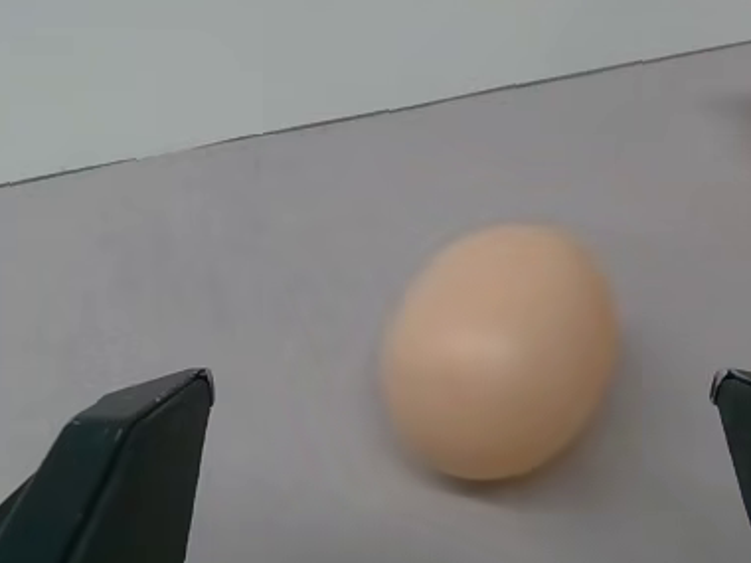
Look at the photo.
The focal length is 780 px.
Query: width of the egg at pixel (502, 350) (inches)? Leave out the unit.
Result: 1.7
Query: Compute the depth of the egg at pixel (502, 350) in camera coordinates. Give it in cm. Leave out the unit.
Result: 12.9
